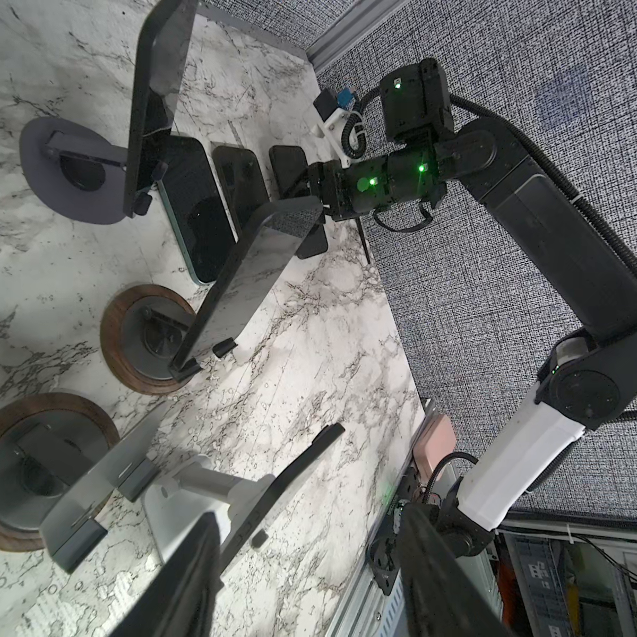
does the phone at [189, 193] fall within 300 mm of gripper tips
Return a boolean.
False

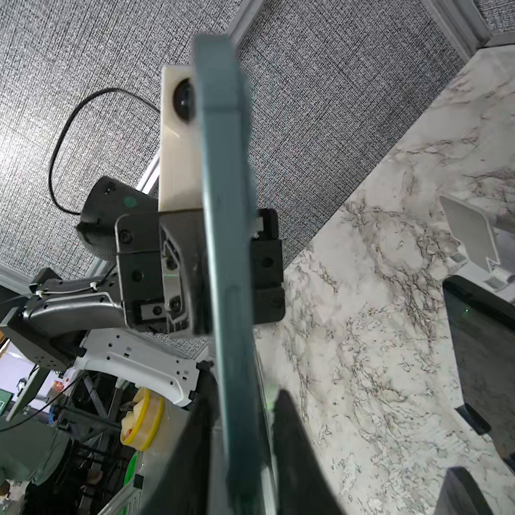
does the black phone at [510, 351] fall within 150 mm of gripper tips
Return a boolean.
False

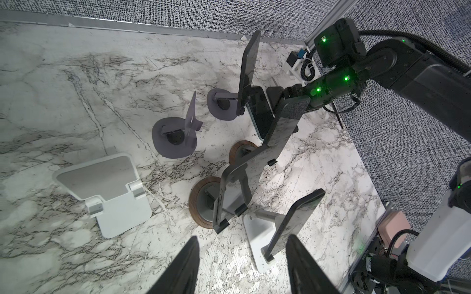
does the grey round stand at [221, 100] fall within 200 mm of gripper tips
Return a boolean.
False

